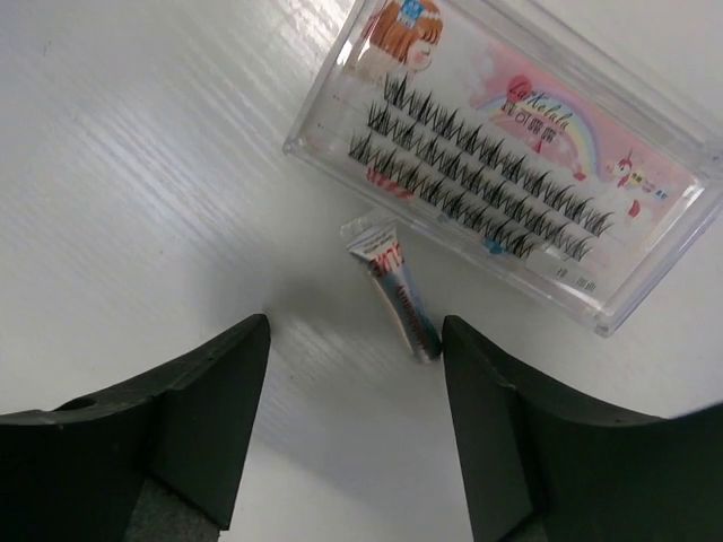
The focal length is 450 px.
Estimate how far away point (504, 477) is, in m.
0.082
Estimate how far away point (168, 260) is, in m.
0.142
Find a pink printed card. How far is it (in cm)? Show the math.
Position in the image: (528, 164)
Endpoints: (337, 43), (680, 250)
Span in pixels = sqrt((680 - 337)^2 + (250 - 43)^2) = 401 px
True span: about 12.3 cm
Distance from the camera = focal length * true span / span in pixels = 450 * 12.3 / 401 = 13.8 cm
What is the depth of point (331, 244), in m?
0.140
